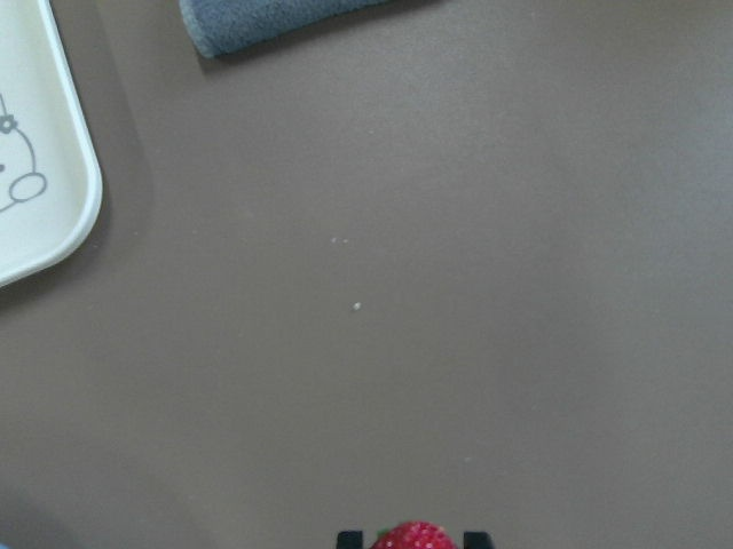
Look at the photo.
Input: I need to know if the spot at x=505, y=349 is closer than 10 cm to the camera.
Output: no
Input: Find the distance between the spot at x=676, y=303 and the camera.
Output: approximately 20.1 cm
Input: How do the spot at x=708, y=461 and the spot at x=304, y=72 compare, which is closer to the camera?
Output: the spot at x=708, y=461
Input: Could you estimate how far the spot at x=365, y=252 is from the camera?
Output: approximately 21.7 cm
Input: Give the 3D distance separating the spot at x=676, y=303 and the spot at x=607, y=512.
Output: approximately 8.2 cm
Input: What's the camera's distance to the spot at x=335, y=204?
Output: approximately 22.1 cm
